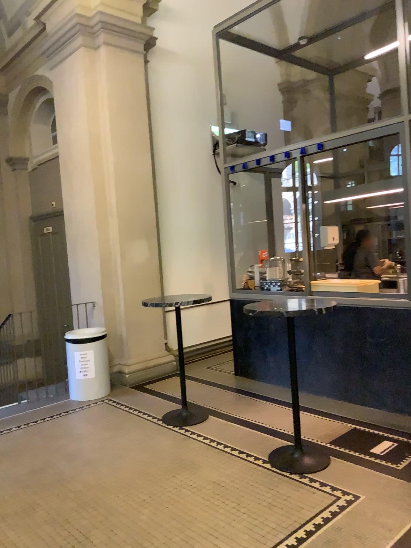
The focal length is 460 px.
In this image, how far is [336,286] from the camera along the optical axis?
4.49m

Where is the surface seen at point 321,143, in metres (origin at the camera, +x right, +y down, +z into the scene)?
(1.11, -1.19, 4.35)

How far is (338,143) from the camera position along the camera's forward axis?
419cm

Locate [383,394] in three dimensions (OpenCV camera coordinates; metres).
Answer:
(1.58, 1.12, 4.05)

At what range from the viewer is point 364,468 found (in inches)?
120

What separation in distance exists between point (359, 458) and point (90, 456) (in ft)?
6.54

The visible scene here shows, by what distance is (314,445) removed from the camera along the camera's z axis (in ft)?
11.2

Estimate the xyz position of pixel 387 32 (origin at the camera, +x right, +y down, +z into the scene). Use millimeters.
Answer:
(1713, -2210, 4277)

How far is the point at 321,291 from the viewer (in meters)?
4.52

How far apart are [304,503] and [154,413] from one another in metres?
1.94

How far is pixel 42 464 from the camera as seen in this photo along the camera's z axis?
11.2ft

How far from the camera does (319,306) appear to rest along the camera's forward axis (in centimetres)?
451

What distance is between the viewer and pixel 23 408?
4598 millimetres

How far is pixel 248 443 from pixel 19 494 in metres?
1.66

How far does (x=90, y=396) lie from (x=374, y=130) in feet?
12.4

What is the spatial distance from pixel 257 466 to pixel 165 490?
654 millimetres

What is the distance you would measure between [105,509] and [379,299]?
2781 millimetres

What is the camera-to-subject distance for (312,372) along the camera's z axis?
15.2ft
